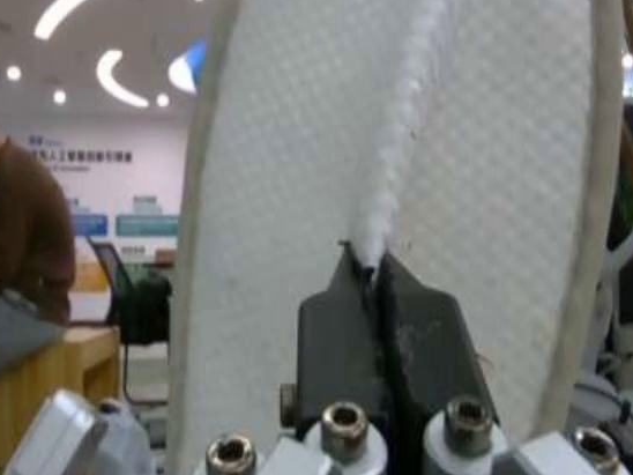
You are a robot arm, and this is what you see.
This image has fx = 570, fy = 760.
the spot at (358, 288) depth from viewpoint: 0.13 m
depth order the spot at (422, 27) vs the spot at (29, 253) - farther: the spot at (29, 253)
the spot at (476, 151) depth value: 0.16 m
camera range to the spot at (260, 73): 0.18 m
